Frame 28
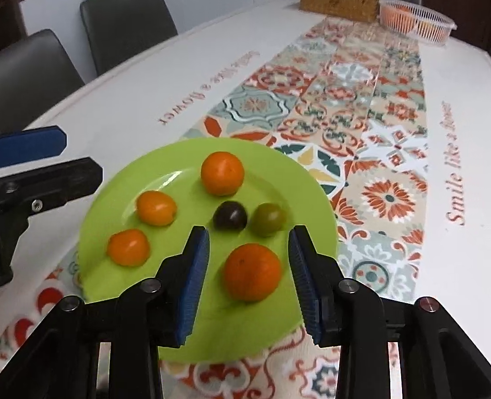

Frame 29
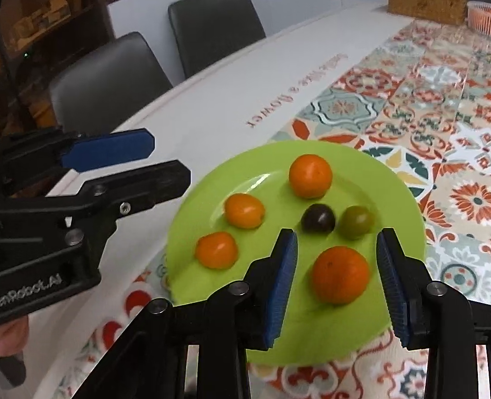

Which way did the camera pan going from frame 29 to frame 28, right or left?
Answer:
Right.
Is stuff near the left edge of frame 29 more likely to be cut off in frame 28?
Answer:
Yes.
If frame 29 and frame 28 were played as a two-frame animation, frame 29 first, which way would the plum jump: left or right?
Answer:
Left.
